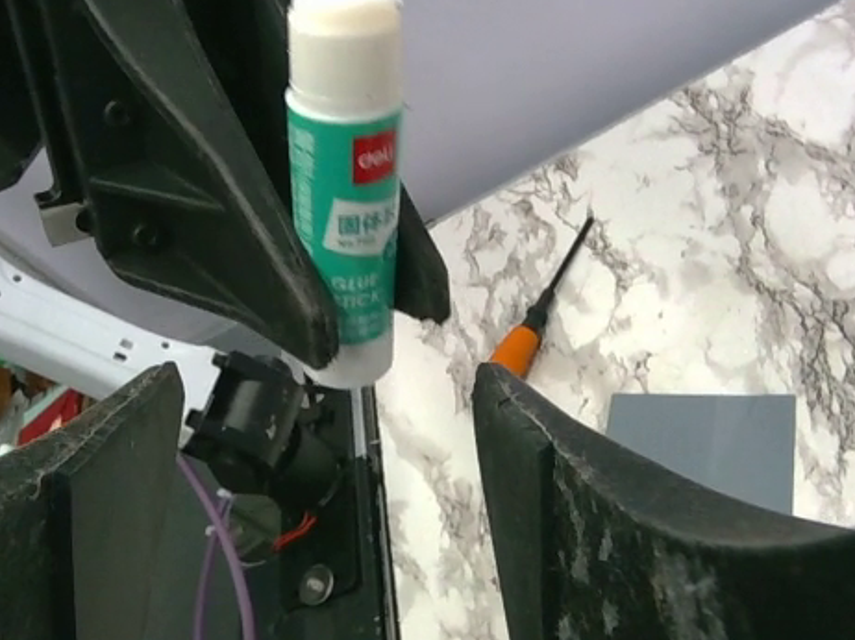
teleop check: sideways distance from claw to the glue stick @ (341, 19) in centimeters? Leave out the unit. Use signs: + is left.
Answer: -0.4
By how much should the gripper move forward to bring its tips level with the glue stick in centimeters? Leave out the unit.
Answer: 1.5
